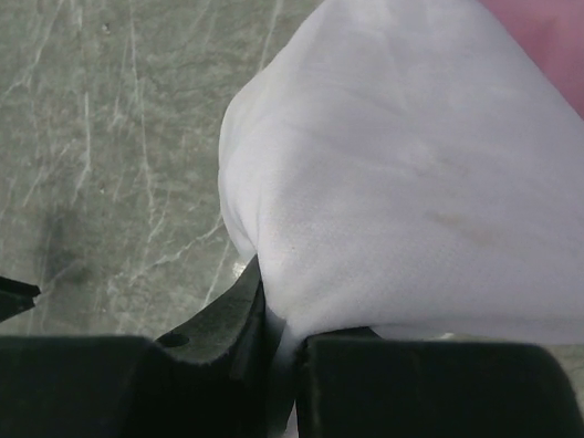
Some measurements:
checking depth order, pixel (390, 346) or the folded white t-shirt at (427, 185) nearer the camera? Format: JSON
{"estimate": "pixel (390, 346)"}

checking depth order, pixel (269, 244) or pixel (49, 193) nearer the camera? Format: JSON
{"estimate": "pixel (269, 244)"}

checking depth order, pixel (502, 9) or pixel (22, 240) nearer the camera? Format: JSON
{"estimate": "pixel (502, 9)"}

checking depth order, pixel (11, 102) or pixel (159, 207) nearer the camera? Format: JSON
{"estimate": "pixel (159, 207)"}

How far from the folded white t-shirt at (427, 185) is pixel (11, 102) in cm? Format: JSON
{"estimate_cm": 73.0}

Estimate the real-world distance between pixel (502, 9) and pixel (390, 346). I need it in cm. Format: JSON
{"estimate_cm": 27.8}

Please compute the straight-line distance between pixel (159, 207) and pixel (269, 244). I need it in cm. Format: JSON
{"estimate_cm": 42.3}

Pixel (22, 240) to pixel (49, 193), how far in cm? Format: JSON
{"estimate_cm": 10.9}

